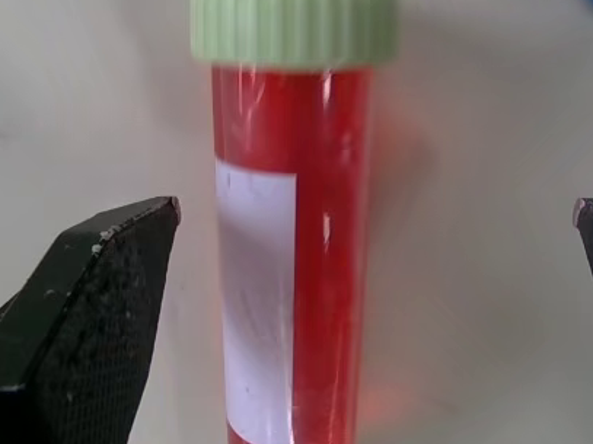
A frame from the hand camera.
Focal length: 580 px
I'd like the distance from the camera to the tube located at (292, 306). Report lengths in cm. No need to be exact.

11 cm

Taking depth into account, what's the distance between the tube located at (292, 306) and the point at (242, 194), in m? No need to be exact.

0.02 m

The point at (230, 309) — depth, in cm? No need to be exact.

11 cm

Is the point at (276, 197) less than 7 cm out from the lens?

no

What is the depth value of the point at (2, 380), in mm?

59 mm

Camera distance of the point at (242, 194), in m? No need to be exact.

0.10 m

